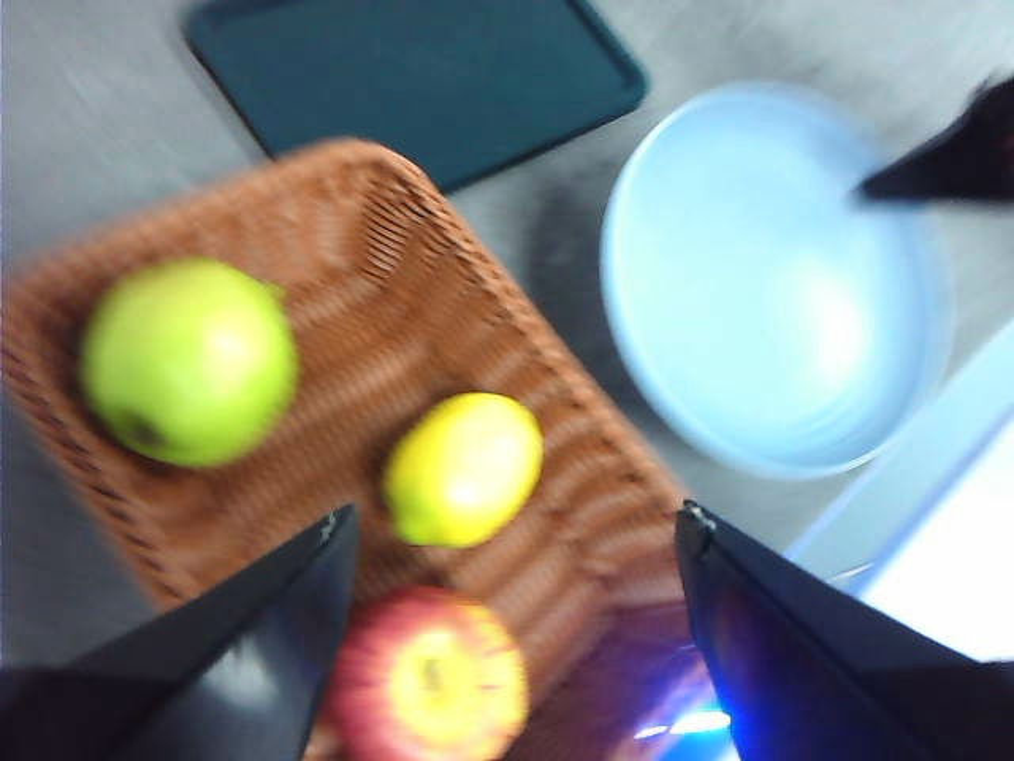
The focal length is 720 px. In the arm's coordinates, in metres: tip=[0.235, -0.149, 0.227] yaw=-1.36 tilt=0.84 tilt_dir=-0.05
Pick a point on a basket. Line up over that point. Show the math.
Basket: at (366, 238)
Going straight down, the gripper lands at: (411, 624)
Offset right in the image ~ -0.028 m
Offset up in the image ~ 0.193 m
Image right, in the arm's axes = (cos(yaw), sin(yaw)) = (cos(-1.36), sin(-1.36)) = (0.209, -0.978)
Image up, in the arm's axes = (-sin(yaw), cos(yaw)) = (0.978, 0.209)
Move = offset right * image right + offset up * image up = -0.028 * (0.209, -0.978) + 0.193 * (0.978, 0.209) = (0.183, 0.068) m
New position = tip + move = (0.235, -0.149) + (0.183, 0.068) = (0.418, -0.081) m
Length of the move = sqrt(0.183**2 + 0.068**2) = 0.195 m
Lined up before the move (within 0.02 m)? 0.195 >= 0.02, so no
